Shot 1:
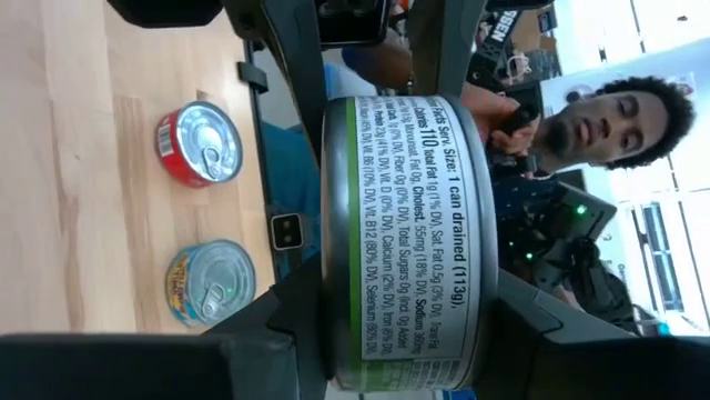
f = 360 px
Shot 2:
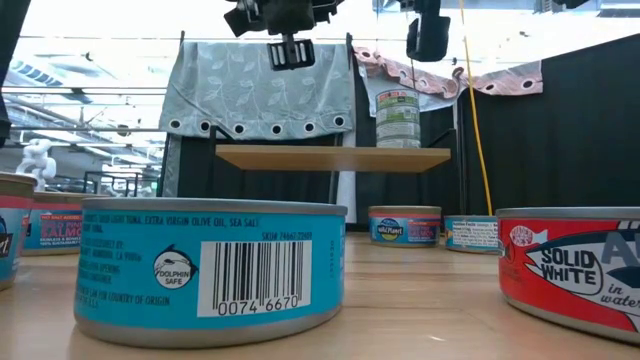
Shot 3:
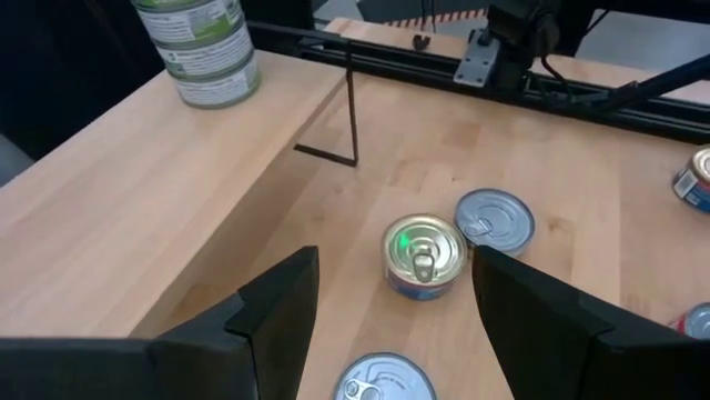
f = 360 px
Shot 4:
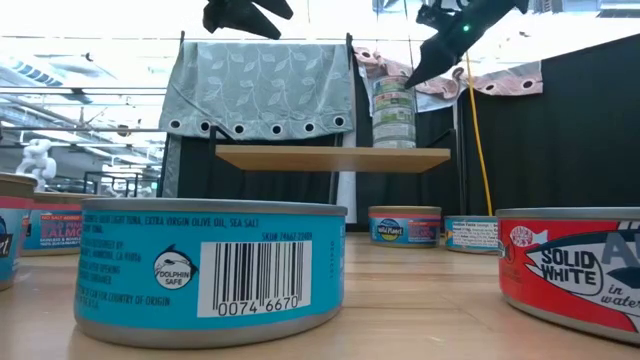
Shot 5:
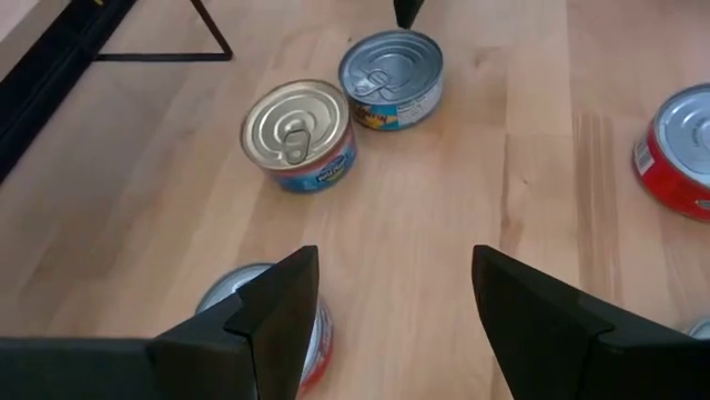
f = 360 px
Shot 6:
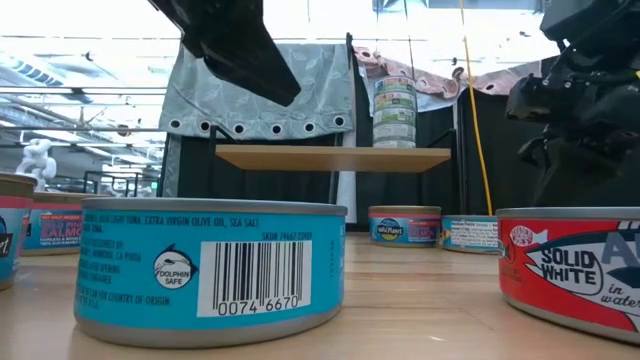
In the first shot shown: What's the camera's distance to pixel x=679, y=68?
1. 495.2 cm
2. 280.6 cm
2.
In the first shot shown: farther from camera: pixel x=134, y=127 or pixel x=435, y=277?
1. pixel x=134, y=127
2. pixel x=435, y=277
1.
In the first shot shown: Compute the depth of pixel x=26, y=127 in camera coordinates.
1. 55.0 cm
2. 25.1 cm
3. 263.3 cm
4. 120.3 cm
2.
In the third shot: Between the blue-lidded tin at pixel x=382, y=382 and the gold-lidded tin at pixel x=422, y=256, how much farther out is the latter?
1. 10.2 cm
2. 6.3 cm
2.
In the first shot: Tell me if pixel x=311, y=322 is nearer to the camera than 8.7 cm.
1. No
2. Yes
2.
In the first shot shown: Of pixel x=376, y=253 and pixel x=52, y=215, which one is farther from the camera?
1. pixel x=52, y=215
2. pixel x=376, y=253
1.
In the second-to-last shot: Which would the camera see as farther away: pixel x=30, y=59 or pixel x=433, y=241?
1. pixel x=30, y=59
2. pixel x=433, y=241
1.
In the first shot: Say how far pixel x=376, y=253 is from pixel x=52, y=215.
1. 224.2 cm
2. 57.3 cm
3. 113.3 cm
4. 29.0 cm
4.
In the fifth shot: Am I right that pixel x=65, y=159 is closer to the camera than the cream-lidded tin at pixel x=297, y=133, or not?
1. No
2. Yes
1.
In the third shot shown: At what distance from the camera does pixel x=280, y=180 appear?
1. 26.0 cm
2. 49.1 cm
2.
